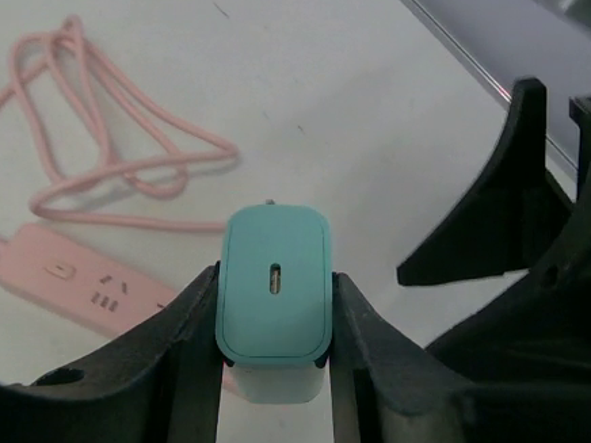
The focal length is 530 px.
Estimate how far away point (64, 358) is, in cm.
35.3
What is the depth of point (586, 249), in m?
0.173
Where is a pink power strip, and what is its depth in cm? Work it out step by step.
Position in the image: (42, 266)
Edges: (67, 316), (97, 253)
Size in pixels = √((97 - 67)² + (316 - 253)²) = 70 px
True size ≈ 4.7 cm
Depth = focal length × true size / size in pixels = 530 × 4.7 / 70 = 35.6 cm
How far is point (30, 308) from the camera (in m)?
0.360
